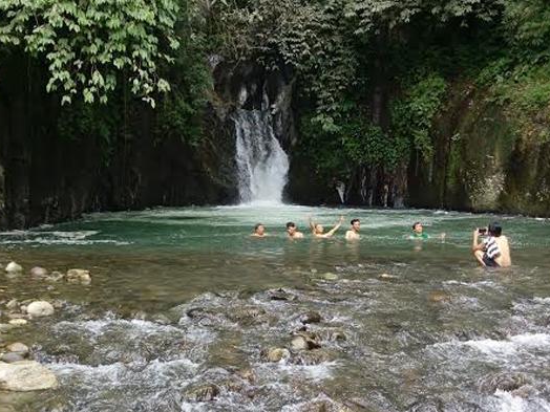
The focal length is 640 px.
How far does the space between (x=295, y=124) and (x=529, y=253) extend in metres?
14.2

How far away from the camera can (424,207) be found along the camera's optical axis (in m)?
21.4

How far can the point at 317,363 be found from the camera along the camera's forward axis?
5618 millimetres

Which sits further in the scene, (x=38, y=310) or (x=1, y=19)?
(x=1, y=19)

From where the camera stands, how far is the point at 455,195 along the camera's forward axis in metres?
20.3

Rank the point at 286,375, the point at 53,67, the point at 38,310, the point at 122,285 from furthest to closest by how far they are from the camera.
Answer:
the point at 53,67, the point at 122,285, the point at 38,310, the point at 286,375

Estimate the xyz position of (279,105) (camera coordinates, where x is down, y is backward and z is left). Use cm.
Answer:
(-388, -2475, -18)

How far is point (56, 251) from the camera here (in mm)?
10843

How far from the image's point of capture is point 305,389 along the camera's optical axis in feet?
16.6

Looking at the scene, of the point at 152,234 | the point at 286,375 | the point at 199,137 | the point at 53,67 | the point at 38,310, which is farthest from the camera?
the point at 199,137

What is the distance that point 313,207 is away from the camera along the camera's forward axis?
2345cm

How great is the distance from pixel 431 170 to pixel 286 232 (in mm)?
8402

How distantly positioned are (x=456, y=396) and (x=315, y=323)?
6.33ft

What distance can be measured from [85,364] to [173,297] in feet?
7.45

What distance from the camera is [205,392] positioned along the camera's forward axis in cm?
492

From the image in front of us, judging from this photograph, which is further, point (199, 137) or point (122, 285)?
point (199, 137)

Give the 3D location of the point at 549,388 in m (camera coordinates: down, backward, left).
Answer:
(1.44, -5.18, -2.16)

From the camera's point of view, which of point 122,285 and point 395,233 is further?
point 395,233

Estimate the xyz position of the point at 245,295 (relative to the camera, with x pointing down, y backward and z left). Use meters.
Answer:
(1.09, -7.82, 0.37)

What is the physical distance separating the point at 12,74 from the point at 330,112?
13.2m

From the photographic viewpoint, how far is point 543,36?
1963 centimetres

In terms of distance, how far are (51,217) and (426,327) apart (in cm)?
1124

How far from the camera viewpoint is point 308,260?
10.7 meters
